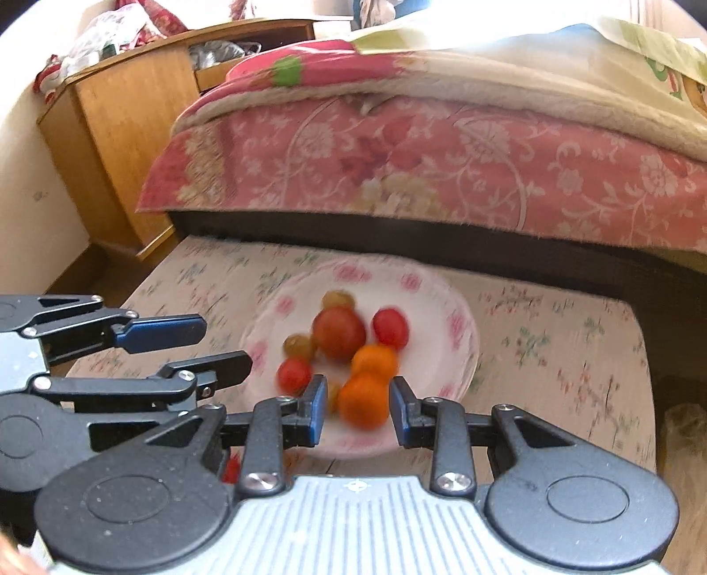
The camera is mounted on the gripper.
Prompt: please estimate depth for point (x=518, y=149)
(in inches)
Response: about 8.7 inches

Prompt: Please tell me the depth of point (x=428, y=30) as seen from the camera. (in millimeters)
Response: about 226 millimeters

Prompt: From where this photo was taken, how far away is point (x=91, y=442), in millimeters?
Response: about 71 millimeters

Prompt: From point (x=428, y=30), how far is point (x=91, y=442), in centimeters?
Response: about 37.4 centimeters

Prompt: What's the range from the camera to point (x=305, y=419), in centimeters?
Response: about 9.6 centimeters

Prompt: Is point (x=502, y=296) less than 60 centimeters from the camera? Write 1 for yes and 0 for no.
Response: 1

